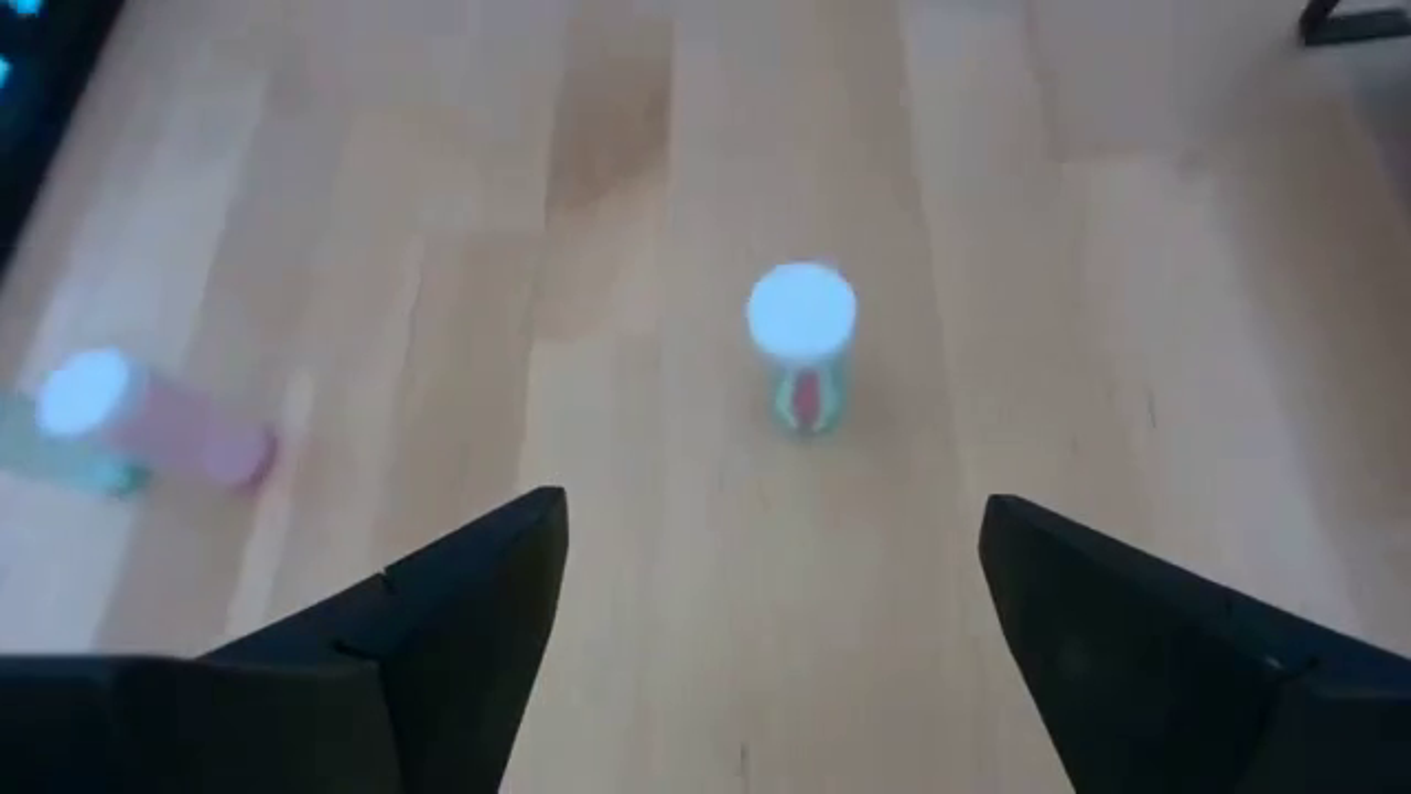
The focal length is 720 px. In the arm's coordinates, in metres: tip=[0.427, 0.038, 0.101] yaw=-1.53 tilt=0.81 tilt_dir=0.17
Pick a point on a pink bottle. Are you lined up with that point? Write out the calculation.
Pink bottle: pixel (115, 404)
Where the gripper would land, going straight down: (801, 632)
Error right in the picture ≈ -0.182 m
Error up in the picture ≈ 0.054 m
Picture right, in the arm's axes = (cos(yaw), sin(yaw)) = (cos(-1.53), sin(-1.53)) = (0.041, -0.999)
Picture up, in the arm's axes = (-sin(yaw), cos(yaw)) = (0.999, 0.041)
Move = error right * picture right + error up * picture up = -0.182 * (0.041, -0.999) + 0.054 * (0.999, 0.041) = (0.046, 0.184) m
New position = tip + move = (0.427, 0.038) + (0.046, 0.184) = (0.473, 0.222) m
Length of the move = sqrt(0.046^2 + 0.184^2) = 0.190 m
Lined up (within 0.02 m)? 0.190 >= 0.02, so no
